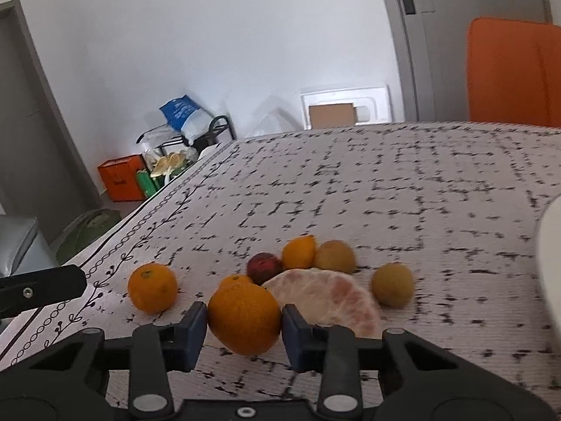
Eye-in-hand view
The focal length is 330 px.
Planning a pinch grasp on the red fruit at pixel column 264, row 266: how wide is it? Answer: 0.024 meters
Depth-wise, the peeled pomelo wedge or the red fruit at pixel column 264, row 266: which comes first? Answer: The peeled pomelo wedge
